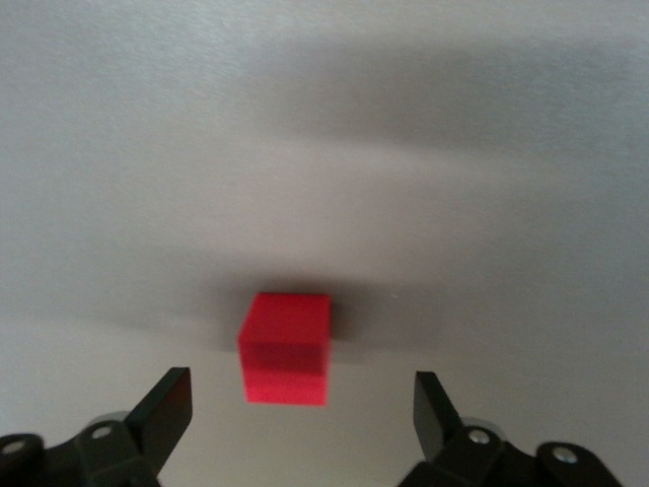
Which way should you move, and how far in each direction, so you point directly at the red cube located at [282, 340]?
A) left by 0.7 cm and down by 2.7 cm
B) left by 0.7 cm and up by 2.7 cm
B) left by 0.7 cm and up by 2.7 cm
